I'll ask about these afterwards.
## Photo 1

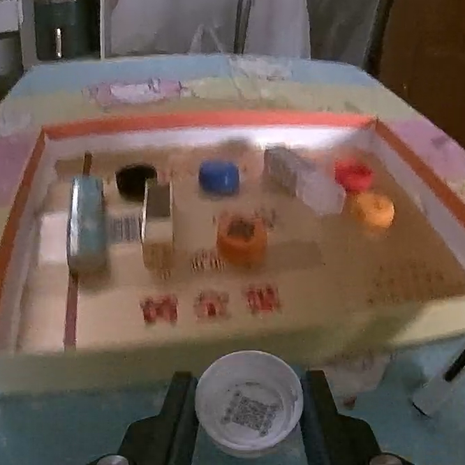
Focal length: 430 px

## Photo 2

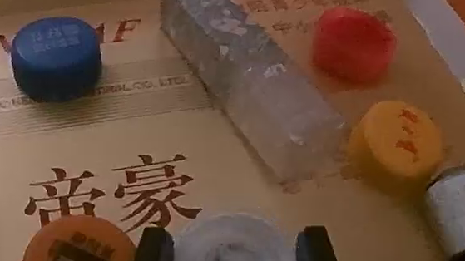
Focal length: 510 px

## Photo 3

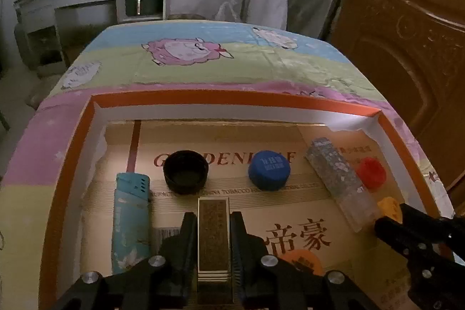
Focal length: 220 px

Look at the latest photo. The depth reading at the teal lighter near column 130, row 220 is 11.5 cm.
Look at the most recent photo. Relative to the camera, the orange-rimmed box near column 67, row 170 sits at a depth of 11.7 cm.
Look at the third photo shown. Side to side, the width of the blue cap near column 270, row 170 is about 2.9 cm.
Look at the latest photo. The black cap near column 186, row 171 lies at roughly 14.8 cm from the camera.
